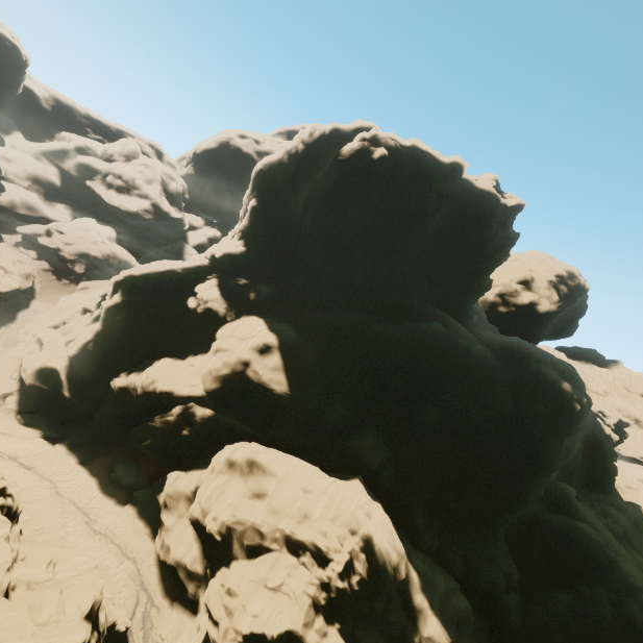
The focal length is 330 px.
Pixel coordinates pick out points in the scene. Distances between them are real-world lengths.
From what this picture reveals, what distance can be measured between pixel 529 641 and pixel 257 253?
4402cm

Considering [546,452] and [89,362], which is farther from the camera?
[89,362]

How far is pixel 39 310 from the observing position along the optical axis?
49.4 m

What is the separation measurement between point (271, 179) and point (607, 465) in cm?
5806

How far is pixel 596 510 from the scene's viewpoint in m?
39.3

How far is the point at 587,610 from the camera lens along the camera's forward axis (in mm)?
27312

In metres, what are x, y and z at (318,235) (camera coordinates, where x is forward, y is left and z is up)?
(39.78, 0.34, 10.43)

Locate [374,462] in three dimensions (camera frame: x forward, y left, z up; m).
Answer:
(30.24, -4.82, -12.64)

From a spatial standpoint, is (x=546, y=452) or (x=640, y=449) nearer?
(x=546, y=452)

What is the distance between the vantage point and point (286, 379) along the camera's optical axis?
31727mm

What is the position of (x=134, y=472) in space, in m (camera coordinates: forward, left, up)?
(32.35, 17.82, -14.39)

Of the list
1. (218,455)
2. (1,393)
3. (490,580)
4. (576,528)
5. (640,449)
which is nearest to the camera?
(218,455)

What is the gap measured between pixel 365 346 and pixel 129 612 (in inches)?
1105

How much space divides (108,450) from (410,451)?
29.8m

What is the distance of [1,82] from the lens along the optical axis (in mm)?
61128

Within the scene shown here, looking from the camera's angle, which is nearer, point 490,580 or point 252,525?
point 252,525

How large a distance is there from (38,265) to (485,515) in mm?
75565

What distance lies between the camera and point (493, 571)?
97.4 feet

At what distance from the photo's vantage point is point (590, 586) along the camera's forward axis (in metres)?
29.1

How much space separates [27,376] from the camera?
34.7 metres

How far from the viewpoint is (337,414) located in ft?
107

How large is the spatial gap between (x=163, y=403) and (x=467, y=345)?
3239 cm

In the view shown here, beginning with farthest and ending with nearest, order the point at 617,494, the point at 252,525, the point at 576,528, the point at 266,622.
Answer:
the point at 617,494
the point at 576,528
the point at 252,525
the point at 266,622
